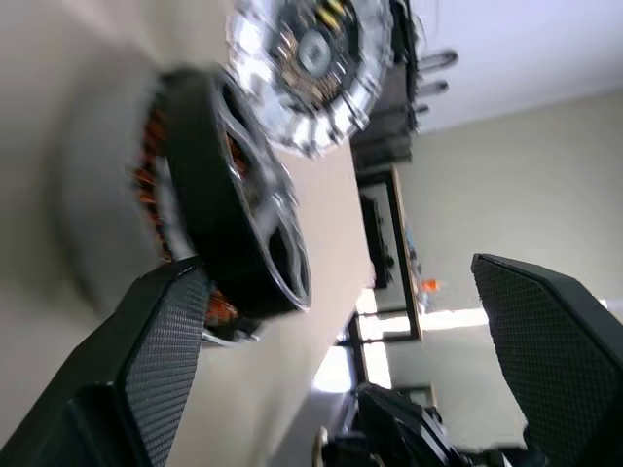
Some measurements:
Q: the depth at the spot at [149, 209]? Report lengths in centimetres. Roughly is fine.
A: Roughly 10 cm from the viewpoint.
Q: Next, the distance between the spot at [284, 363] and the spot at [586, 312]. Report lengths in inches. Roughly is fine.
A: Just about 8 in.
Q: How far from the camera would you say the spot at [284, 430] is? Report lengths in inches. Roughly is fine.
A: About 9 in from the camera.
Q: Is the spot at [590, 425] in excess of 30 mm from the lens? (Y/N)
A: Y
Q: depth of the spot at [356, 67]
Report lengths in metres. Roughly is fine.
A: Maybe 0.19 m.
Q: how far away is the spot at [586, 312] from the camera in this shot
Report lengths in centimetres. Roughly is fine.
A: Around 7 cm.
